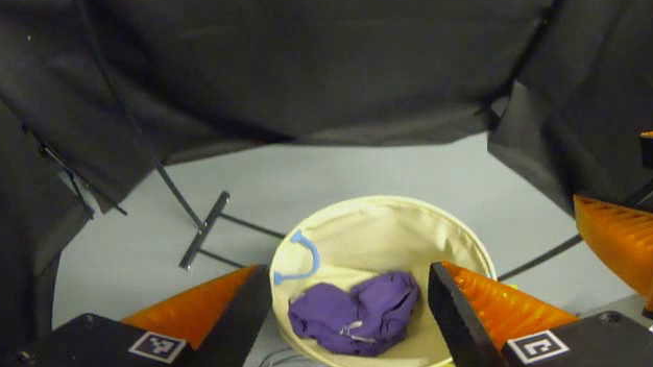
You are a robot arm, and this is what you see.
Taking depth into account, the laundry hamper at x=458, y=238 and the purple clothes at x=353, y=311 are 11.1 inches apart.
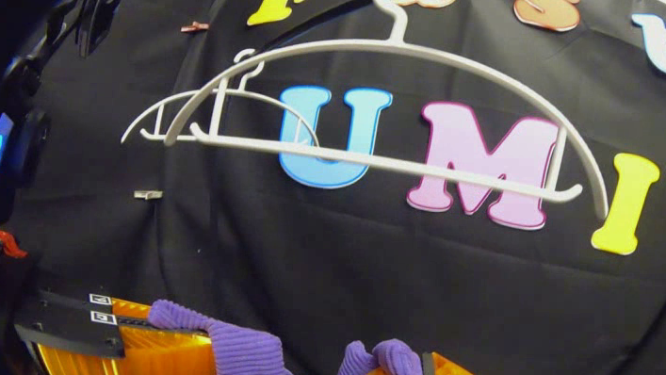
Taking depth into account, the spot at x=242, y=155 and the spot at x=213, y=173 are 5.4 inches apart.
